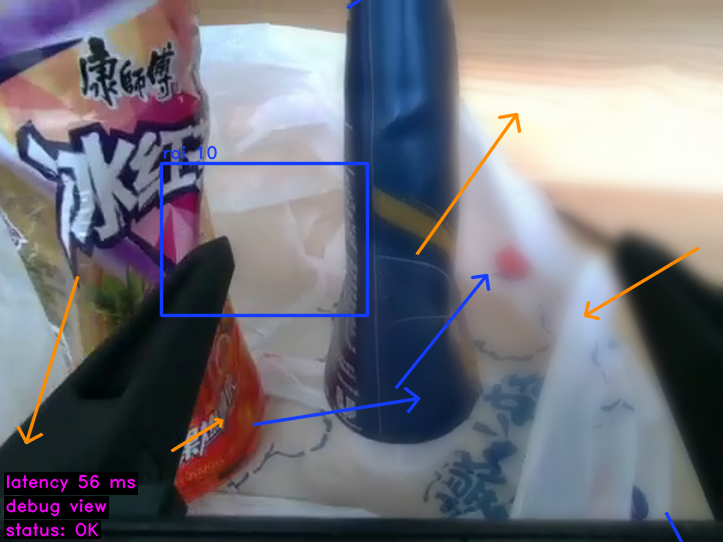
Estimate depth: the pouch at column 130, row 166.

Around 4.7 in.

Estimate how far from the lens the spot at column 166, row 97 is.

Around 4.8 in.

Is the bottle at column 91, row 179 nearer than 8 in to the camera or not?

Yep.

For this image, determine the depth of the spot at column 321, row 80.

Around 10.0 in.

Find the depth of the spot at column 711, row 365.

Around 3.3 in.

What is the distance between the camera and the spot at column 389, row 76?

Around 4.0 in.

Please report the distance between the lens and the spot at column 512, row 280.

Around 9.8 in.

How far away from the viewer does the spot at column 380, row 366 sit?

Around 5.6 in.

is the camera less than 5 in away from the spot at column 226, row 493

Nope.

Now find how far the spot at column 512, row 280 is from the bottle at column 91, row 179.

Around 7.7 in.

